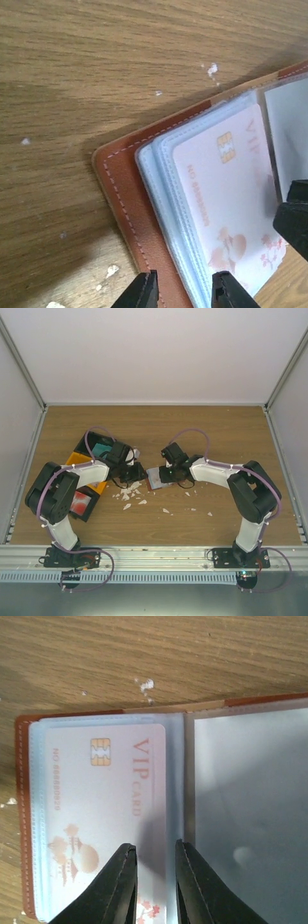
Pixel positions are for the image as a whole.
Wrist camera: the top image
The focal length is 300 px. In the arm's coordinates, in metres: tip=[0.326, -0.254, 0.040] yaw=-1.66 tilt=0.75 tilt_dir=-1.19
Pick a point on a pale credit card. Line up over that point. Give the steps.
Pale credit card: pixel (221, 189)
Going straight down, the gripper lands at: (143, 266)
Gap right in the picture ≈ 0.032 m
Gap up in the picture ≈ 0.028 m
Picture right, in the arm's axes = (cos(yaw), sin(yaw)) = (cos(-1.66), sin(-1.66)) = (-0.089, -0.996)
Picture up, in the arm's axes = (-sin(yaw), cos(yaw)) = (0.996, -0.089)
Move = gap right · picture right + gap up · picture up = 0.032 · (-0.089, -0.996) + 0.028 · (0.996, -0.089) = (0.025, -0.034) m
Target = tip + move = (0.326, -0.254) + (0.025, -0.034) = (0.351, -0.288) m
Distance to move = √(0.025² + (-0.034)²) = 0.042 m
Lined up to begin with (within 0.02 m)? 0.042 ≥ 0.02, so no
